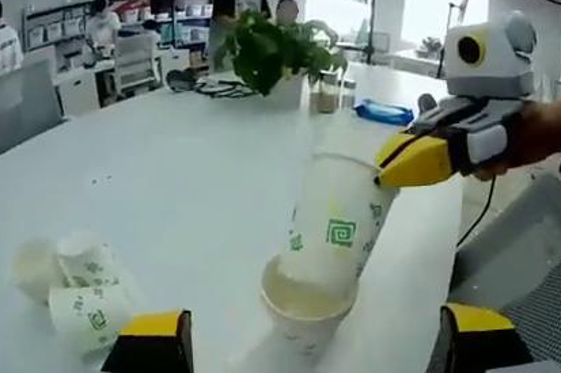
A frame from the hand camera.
Taking the white paper cup at <341, 210> as the reference, is the plant at <269, 52> closer or farther from the camera's point of view? farther
Is the white paper cup at <341, 210> narrow enough for the fingers, given they open to 4 inches? (Y/N) Y
In this photo, which way must the plant at <269, 52> travel vertically to reach the white paper cup at <341, 210>: up or down? down
